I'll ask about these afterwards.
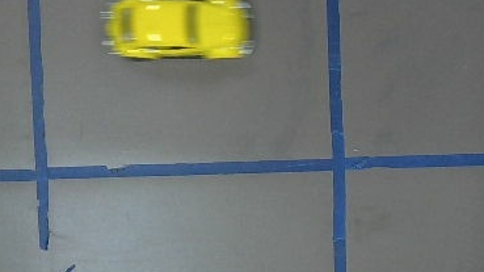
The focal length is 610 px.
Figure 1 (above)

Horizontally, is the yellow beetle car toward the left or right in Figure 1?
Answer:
Left
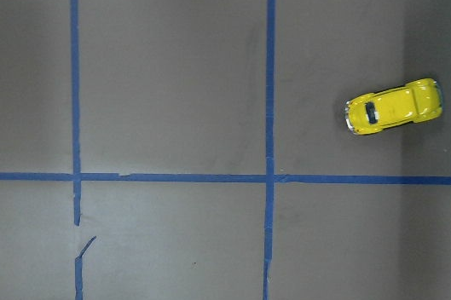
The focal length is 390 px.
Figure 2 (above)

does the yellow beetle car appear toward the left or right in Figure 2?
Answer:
Right
